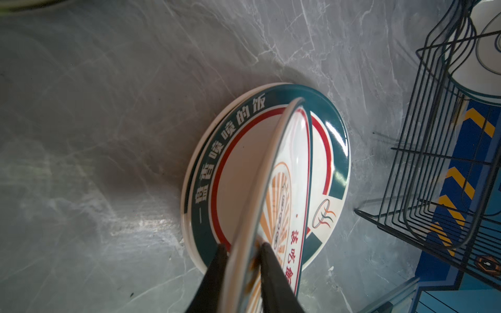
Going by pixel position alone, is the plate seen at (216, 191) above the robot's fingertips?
yes
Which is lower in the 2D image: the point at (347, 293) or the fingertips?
the point at (347, 293)
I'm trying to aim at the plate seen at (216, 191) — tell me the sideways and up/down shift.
20 millimetres left; 4 millimetres up
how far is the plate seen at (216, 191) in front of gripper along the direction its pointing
approx. 45 millimetres
